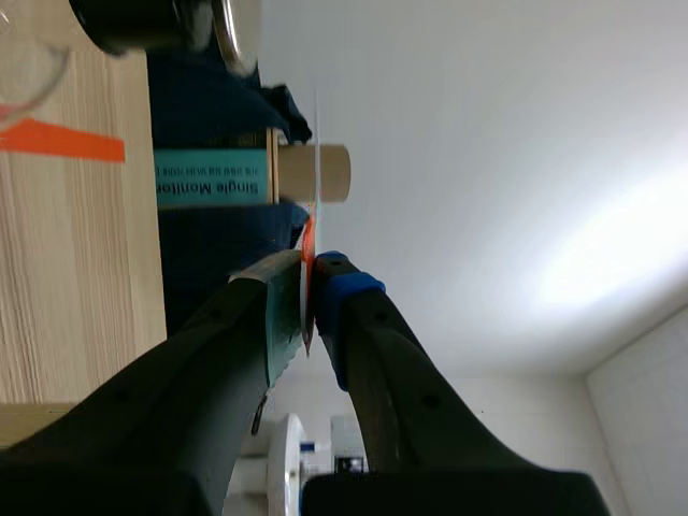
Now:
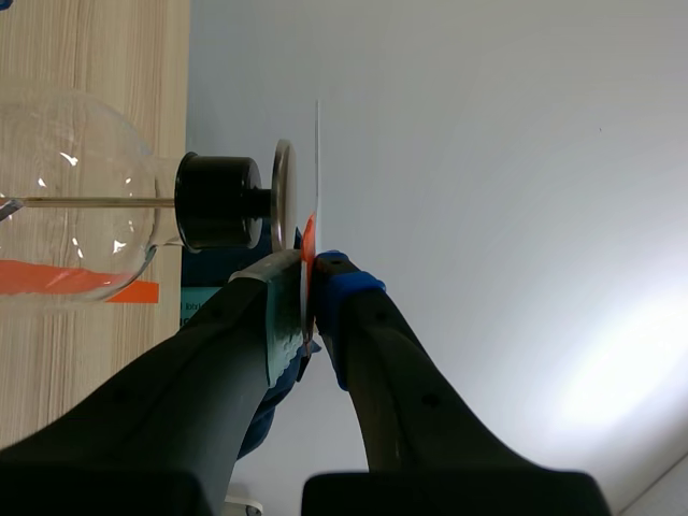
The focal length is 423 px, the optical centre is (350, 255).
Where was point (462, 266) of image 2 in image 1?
[468, 134]
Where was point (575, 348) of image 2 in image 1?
[574, 224]
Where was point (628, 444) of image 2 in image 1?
[608, 314]
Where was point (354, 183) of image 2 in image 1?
[352, 33]
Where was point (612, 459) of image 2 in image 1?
[591, 327]
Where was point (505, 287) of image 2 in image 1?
[511, 159]
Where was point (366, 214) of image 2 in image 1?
[365, 72]
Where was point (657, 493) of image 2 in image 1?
[625, 355]
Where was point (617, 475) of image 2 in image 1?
[593, 340]
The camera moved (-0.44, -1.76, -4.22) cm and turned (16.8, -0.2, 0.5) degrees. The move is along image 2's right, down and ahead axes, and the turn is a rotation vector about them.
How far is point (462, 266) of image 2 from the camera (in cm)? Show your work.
Match in image 1: (468, 134)
Lens distortion: small
With the camera's turn undone = (468, 134) rotated by (-16.8, 0.2, -0.5) degrees = (464, 260)
Shift in y = 260 - 266 = -6 px, too small to triangulate
Estimated depth ≈ 111.8 cm
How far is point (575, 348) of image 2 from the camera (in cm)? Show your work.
Match in image 1: (574, 224)
Lens distortion: small
With the camera's turn undone = (574, 224) rotated by (-16.8, 0.2, -0.5) degrees = (581, 348)
Shift in x = 581 - 575 = 6 px, too small to triangulate
Estimated depth ≈ 133.1 cm
